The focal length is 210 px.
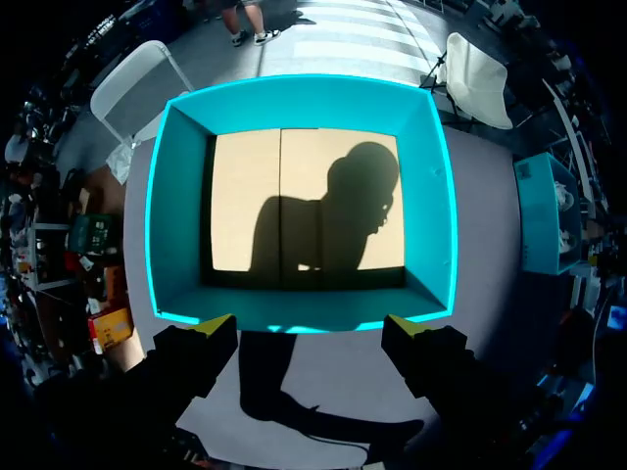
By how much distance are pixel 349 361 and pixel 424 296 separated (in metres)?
0.192

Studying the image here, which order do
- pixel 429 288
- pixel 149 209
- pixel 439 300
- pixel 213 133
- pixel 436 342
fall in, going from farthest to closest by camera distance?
pixel 213 133 → pixel 429 288 → pixel 439 300 → pixel 149 209 → pixel 436 342

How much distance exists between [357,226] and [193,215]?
0.275m

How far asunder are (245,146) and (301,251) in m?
0.210

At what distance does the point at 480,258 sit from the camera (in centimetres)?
34.2

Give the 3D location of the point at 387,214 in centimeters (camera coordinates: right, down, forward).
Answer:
(12.9, -4.3, 33.4)

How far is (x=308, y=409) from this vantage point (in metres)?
0.340

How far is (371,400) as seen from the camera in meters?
0.341

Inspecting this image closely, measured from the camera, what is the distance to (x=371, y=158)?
33.3 cm

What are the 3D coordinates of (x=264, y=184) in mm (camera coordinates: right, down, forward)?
(-79, -92, 330)

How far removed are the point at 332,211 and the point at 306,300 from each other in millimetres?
146

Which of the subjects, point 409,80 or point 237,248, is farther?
point 409,80

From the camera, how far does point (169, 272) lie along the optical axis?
0.238 metres

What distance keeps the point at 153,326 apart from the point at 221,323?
43.0 cm

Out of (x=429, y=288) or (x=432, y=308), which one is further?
(x=429, y=288)

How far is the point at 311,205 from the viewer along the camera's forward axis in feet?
1.090

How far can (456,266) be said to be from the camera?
0.656 ft

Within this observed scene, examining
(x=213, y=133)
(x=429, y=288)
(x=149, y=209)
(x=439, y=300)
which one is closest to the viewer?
(x=149, y=209)

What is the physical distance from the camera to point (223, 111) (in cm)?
25.3

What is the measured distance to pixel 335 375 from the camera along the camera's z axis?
1.114 ft

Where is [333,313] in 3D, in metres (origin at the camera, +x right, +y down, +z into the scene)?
(0.026, 0.088, 0.235)

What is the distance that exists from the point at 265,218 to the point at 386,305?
224 millimetres

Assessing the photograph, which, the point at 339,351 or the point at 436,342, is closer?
the point at 436,342
